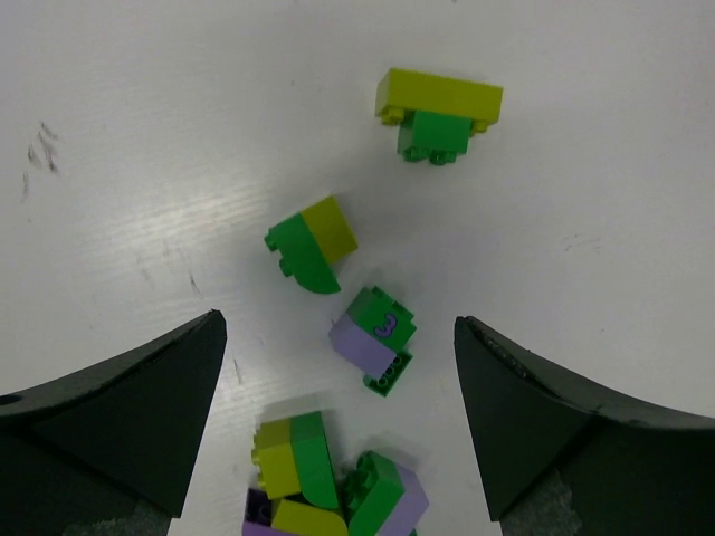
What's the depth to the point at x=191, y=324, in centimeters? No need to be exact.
13cm

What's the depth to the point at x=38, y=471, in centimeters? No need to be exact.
6cm

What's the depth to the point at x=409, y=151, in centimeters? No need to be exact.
24cm

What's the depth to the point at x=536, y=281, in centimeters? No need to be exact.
29cm

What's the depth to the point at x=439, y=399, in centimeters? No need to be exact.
29cm

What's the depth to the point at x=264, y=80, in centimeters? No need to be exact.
24cm

